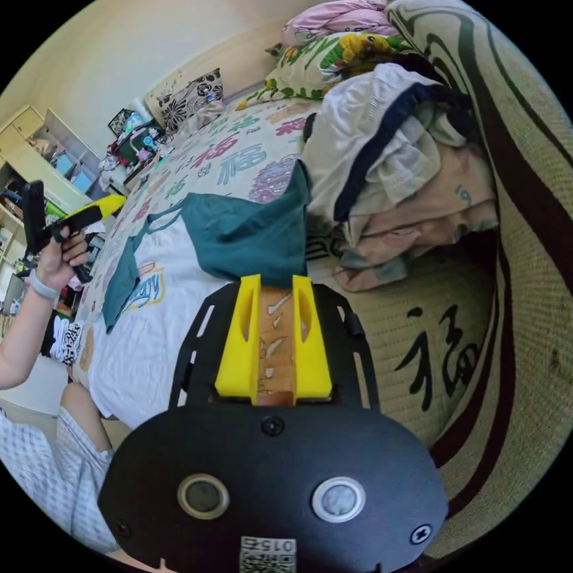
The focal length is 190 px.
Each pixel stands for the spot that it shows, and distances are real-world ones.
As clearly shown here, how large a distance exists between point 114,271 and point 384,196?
69.1 centimetres

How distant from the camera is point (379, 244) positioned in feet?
0.466

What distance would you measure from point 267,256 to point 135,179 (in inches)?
74.14

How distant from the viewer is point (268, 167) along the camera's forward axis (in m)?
0.321

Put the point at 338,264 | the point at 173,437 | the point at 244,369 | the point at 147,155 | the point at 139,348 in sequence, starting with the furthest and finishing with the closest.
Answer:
1. the point at 147,155
2. the point at 139,348
3. the point at 338,264
4. the point at 244,369
5. the point at 173,437

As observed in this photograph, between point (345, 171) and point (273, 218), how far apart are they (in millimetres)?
115

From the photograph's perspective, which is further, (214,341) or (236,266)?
(236,266)

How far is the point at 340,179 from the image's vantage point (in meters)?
0.139

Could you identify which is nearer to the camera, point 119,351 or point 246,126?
point 119,351

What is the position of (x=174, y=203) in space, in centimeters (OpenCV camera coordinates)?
(-29.5, -21.9, 41.1)

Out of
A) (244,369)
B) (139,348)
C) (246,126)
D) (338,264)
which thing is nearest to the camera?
(244,369)

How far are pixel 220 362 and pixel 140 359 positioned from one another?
0.970 feet

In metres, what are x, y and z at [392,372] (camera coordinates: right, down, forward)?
(0.095, 0.076, 0.141)

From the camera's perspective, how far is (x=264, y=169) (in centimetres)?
32.2

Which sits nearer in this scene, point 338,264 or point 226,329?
point 226,329

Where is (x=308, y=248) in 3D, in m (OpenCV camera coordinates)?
(0.026, -0.045, 0.222)

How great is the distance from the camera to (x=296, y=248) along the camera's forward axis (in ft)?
0.621

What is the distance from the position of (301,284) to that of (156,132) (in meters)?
1.975

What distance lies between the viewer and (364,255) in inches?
6.08

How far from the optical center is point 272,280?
0.659 ft

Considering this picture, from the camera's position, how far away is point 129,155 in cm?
105.9

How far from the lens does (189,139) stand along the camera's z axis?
2.670 ft

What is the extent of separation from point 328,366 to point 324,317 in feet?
0.086
